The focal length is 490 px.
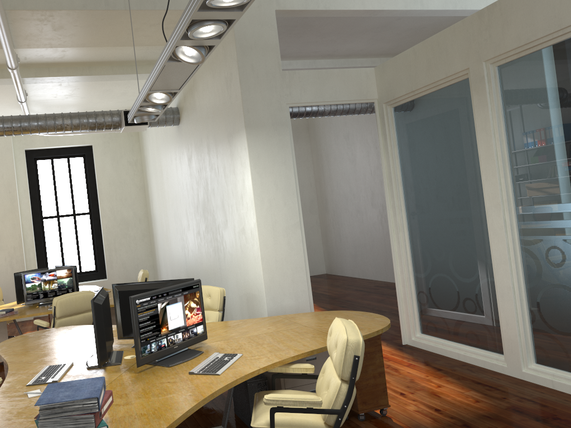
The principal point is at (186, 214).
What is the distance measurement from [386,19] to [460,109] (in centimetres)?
297

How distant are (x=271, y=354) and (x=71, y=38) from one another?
4.40m

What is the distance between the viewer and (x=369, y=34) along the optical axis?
7.88 metres

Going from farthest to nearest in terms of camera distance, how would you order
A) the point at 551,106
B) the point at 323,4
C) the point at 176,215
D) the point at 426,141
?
the point at 176,215
the point at 323,4
the point at 426,141
the point at 551,106

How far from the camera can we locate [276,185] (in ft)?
18.7

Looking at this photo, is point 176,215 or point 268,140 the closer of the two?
point 268,140

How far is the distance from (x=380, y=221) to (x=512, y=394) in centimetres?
702

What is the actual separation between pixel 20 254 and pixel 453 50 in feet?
30.9

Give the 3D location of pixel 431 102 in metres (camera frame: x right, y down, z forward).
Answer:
(2.64, -1.21, 5.34)

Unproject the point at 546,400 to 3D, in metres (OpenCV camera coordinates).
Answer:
(2.93, 1.52, 4.03)

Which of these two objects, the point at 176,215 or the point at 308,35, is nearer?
the point at 308,35

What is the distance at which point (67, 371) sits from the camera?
12.4 feet

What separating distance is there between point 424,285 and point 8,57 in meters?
5.63

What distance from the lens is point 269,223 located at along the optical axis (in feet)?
18.5

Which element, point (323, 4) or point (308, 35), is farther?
point (308, 35)

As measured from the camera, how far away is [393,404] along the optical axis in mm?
4288

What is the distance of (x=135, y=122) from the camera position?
5040 millimetres

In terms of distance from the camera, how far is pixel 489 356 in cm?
488

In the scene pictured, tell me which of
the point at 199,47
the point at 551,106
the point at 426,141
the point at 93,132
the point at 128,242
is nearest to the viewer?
the point at 199,47

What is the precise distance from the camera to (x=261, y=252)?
5.60 meters

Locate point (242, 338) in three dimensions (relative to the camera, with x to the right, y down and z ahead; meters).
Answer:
(0.48, 1.06, 4.20)

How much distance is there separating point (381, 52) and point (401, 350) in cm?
558

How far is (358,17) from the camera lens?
23.4 feet
